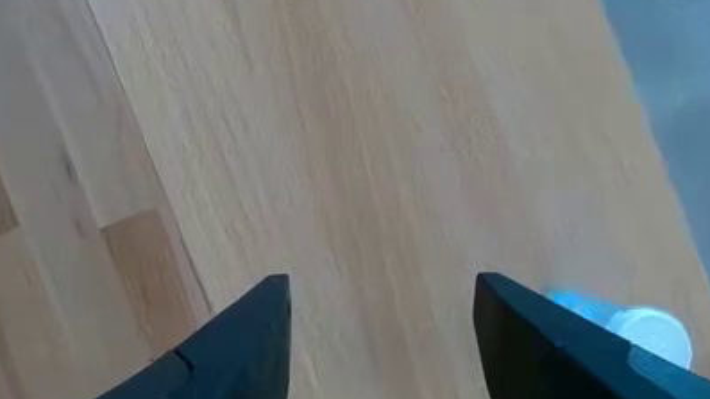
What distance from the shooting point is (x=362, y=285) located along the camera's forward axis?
232 millimetres

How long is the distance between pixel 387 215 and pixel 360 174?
0.02 m

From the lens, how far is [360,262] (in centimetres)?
23.2

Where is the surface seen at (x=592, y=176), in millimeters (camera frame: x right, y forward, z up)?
(102, 250, 10)

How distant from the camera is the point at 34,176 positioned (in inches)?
13.94

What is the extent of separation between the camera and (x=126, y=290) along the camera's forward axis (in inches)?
14.26

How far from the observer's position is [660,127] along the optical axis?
129.6 cm

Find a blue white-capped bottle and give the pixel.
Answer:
(626, 330)

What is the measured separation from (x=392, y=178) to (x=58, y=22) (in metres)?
0.26

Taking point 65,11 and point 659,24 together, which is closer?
point 65,11

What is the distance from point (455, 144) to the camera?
242 millimetres

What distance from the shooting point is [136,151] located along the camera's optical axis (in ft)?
1.19

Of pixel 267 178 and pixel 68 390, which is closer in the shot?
pixel 267 178

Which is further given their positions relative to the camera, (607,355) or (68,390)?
(68,390)

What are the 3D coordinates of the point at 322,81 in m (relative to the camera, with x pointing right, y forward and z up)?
(-0.013, 0.234, 0.048)

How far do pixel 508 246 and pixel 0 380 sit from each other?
0.32 m

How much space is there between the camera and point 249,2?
0.755 ft

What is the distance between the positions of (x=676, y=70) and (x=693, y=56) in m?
0.05
